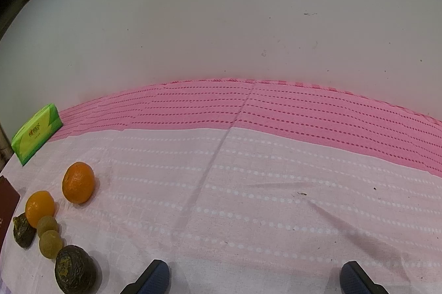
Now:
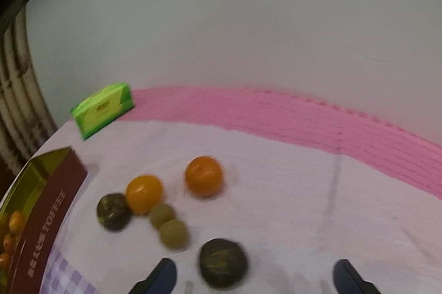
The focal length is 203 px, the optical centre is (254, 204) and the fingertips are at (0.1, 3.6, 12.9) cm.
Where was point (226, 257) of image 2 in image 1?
[68, 264]
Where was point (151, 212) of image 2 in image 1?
[37, 227]
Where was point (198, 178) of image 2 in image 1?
[68, 187]
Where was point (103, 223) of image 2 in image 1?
[17, 241]
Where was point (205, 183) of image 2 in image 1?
[73, 191]
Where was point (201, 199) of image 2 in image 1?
[78, 206]
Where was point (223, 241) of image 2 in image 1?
[70, 248]
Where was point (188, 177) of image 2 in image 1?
[63, 187]
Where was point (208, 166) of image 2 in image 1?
[75, 173]
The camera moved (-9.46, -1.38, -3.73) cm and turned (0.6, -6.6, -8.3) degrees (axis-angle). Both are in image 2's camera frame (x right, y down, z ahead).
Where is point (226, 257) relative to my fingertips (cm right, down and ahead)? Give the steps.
In image 1: (68, 264)
Lens distortion: too large to triangulate
Estimated depth: about 13.4 cm
Right of the camera = (x - centre x) * depth / focal length = (226 - 254) * 13.4 / 203 = -1.8 cm
Down from the camera = (y - centre y) * depth / focal length = (257 - 204) * 13.4 / 203 = 3.5 cm
Offset = (right, down, depth) - fingertips = (-1.8, 3.5, 13.4) - (0.1, 3.6, 12.9) = (-1.9, -0.1, 0.5) cm
Between the fingers? maybe
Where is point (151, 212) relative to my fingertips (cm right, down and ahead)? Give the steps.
In image 1: (37, 227)
Lens distortion: too large to triangulate
Estimated depth: about 15.9 cm
Right of the camera: about -8.9 cm
Down from the camera: about 0.7 cm
Offset = (right, down, depth) - fingertips = (-8.9, 0.7, 15.9) - (0.1, 3.6, 12.9) = (-9.0, -2.9, 3.0) cm
Between the fingers? no
